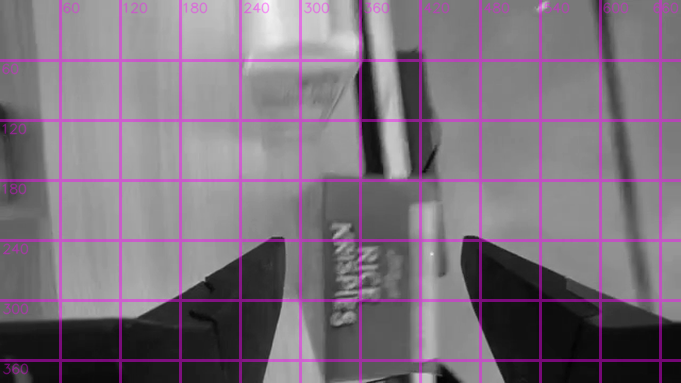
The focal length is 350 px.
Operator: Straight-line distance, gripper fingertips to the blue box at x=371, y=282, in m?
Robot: 0.016 m
